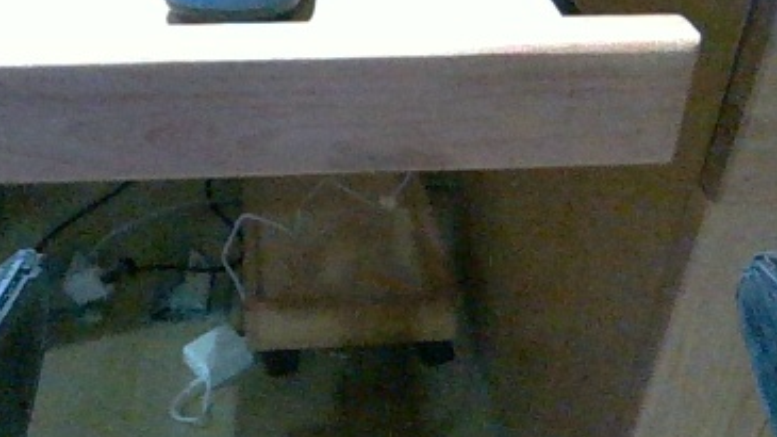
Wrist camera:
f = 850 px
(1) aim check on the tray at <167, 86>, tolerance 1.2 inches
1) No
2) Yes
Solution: 1)
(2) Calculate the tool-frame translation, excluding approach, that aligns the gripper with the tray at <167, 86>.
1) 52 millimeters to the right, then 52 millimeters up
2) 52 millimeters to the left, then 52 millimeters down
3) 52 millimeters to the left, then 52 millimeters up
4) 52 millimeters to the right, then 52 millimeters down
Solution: 2)
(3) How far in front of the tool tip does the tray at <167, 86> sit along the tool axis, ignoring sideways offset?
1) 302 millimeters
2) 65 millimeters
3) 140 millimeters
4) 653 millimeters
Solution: 3)
